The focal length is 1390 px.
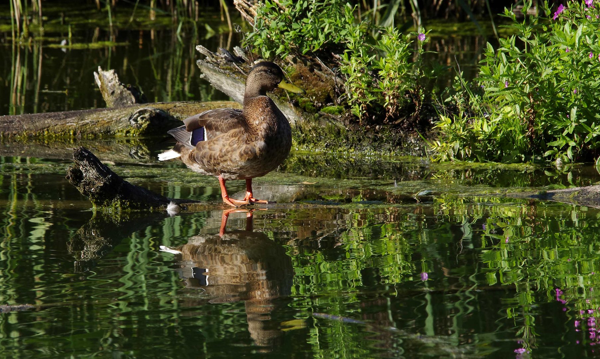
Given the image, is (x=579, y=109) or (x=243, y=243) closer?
(x=243, y=243)

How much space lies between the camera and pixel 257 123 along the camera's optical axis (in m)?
9.69

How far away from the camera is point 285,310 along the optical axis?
5840 millimetres

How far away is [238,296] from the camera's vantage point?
6164 millimetres

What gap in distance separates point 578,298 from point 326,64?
8557 mm

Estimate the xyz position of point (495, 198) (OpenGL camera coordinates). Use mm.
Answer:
(1375, -131, -9727)

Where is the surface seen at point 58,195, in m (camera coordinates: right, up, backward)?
(-1.81, -0.12, -10.39)

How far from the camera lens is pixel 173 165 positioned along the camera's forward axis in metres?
13.1

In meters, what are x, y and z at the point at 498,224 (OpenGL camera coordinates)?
(1.21, -0.28, -8.43)

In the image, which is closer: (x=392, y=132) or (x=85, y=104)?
(x=392, y=132)

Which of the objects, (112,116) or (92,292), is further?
(112,116)

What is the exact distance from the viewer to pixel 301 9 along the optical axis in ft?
44.3

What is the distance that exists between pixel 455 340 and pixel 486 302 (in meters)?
0.72

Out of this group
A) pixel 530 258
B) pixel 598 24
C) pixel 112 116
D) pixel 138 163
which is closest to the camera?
pixel 530 258

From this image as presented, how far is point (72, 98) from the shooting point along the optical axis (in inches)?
753

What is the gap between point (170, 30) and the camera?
3372 cm

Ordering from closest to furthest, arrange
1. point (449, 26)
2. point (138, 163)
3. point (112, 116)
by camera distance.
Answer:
point (138, 163) < point (112, 116) < point (449, 26)

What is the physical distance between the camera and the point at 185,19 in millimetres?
33343

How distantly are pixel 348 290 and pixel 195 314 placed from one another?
801mm

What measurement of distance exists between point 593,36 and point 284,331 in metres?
6.45

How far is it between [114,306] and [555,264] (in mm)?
2286

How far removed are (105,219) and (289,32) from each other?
501cm

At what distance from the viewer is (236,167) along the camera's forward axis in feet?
31.7
